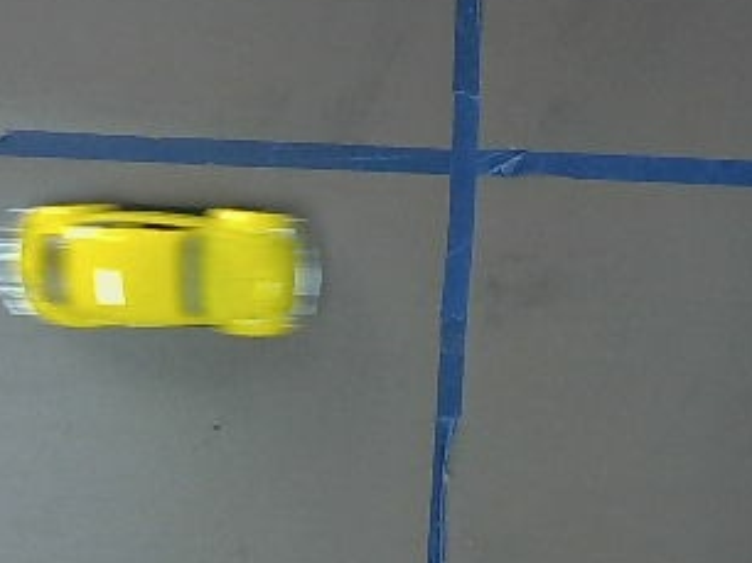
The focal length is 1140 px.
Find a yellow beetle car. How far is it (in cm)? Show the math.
Pixel: (84, 266)
Endpoints: (155, 325), (159, 212)
Size in pixels = √((159 - 155)² + (325 - 212)²) = 113 px
Physical size ≈ 4.3 cm
Depth = focal length × physical size / size in pixels = 1140 × 4.3 / 113 = 43.4 cm
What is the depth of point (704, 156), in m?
0.44
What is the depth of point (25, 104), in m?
0.44
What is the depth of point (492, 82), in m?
0.44
